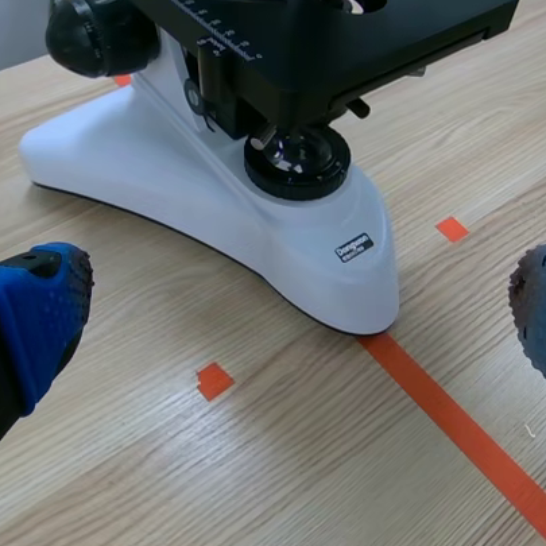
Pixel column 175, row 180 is 2.2 inches above the tabletop.
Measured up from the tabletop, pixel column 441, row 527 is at 0.0 inches.
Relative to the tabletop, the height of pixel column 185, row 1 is 7.3 inches.
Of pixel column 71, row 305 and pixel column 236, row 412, pixel column 236, row 412 is lower.
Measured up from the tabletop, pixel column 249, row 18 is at 7.3 inches.
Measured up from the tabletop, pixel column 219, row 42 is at 7.2 inches.
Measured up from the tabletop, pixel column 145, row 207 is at 1.1 inches.
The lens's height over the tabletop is 11.8 inches.
